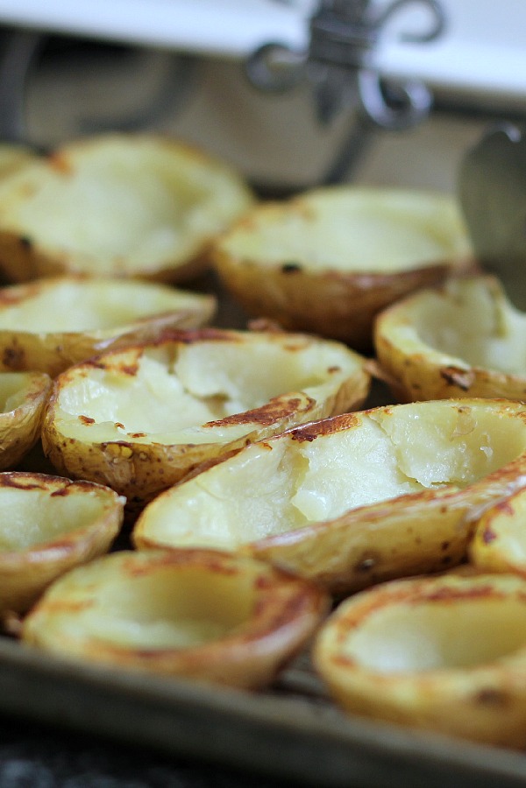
the golden brown potato skin @ (187,457) longest visible dimension:
3 inches
est. length of the hollowed potato shell @ (192,403):
3 inches
estimated depth of the golden brown potato skin @ (187,457):
14 inches
